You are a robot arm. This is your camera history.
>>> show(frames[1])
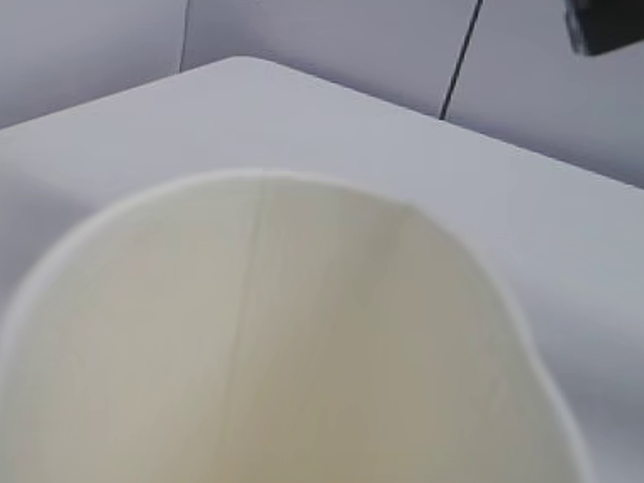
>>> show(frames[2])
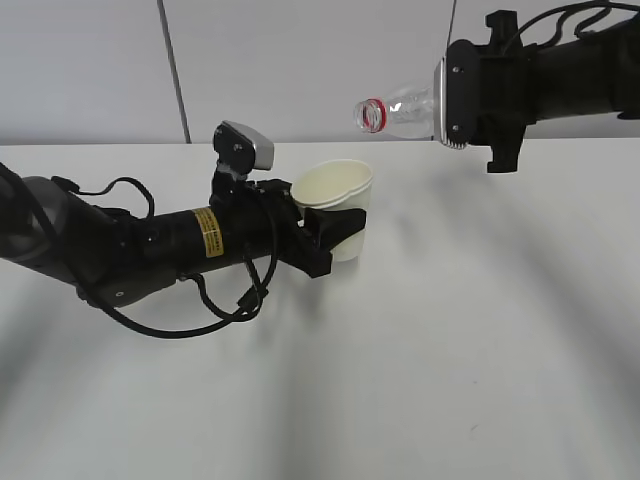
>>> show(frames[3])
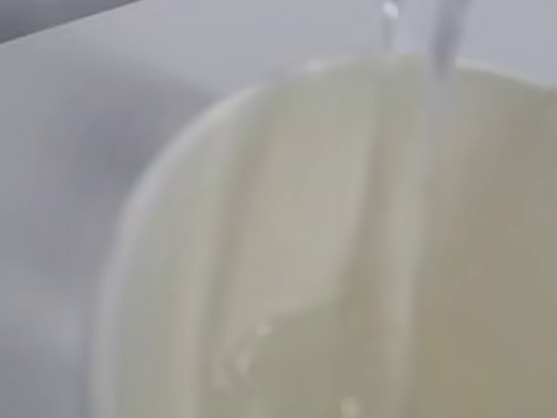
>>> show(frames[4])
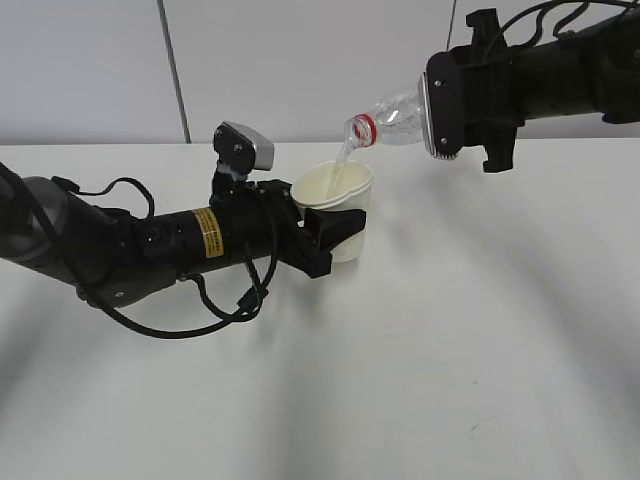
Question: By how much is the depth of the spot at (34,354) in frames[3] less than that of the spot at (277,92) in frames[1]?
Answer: 36 centimeters.

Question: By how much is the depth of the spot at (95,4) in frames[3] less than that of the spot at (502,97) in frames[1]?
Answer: 14 centimeters.

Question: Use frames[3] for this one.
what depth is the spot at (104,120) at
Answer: ~38 centimeters.

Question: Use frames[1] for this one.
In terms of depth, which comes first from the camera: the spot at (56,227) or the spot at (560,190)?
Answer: The spot at (56,227).

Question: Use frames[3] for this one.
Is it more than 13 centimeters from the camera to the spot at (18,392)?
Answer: Yes.

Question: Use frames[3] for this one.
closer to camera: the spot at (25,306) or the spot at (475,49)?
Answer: The spot at (25,306).

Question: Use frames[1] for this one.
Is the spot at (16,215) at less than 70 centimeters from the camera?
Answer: Yes.

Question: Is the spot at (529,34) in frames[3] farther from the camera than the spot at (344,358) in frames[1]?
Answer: Yes.

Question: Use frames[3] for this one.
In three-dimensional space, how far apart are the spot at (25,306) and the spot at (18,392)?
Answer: ~4 centimeters.

